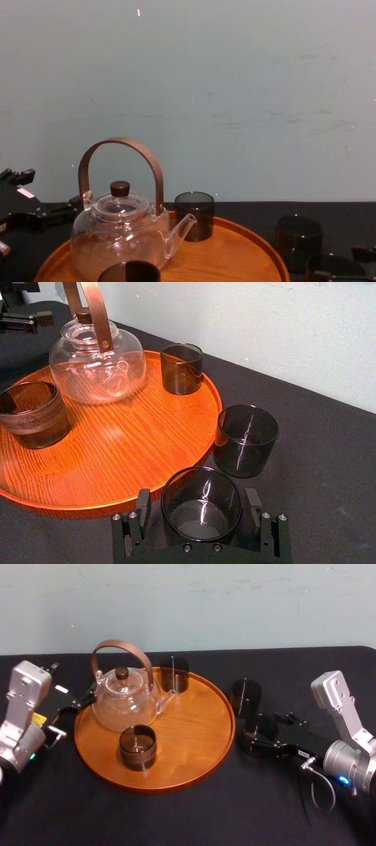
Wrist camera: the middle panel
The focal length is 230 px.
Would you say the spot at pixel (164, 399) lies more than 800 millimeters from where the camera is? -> nope
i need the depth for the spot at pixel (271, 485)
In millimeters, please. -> 257 millimeters from the camera.
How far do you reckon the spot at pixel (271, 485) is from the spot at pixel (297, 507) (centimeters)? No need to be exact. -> That's roughly 3 centimeters.
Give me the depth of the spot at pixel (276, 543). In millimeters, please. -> That's 143 millimeters.
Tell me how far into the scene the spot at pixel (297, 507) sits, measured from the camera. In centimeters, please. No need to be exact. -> 24 centimeters from the camera.
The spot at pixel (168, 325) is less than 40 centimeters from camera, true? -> nope
